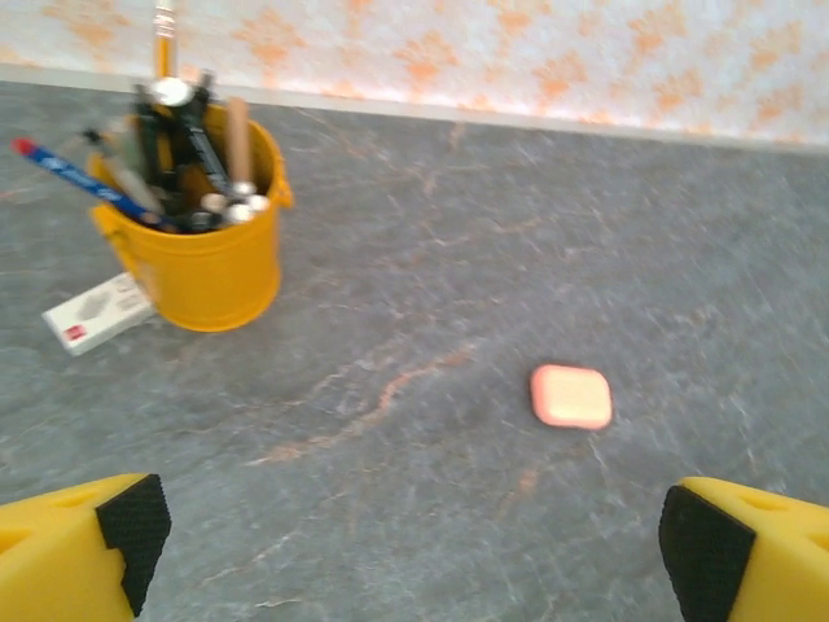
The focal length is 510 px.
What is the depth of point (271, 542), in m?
0.300
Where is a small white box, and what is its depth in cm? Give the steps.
Location: (100, 312)
Opposite edges: (86, 290), (111, 338)
Size in pixels = sqrt((111 - 86)^2 + (338 - 290)^2) = 54 px
Real size ≈ 3.5 cm
Depth = focal length * real size / size in pixels = 510 * 3.5 / 54 = 33.1 cm
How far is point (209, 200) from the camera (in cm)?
25.3
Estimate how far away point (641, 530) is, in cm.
35.3
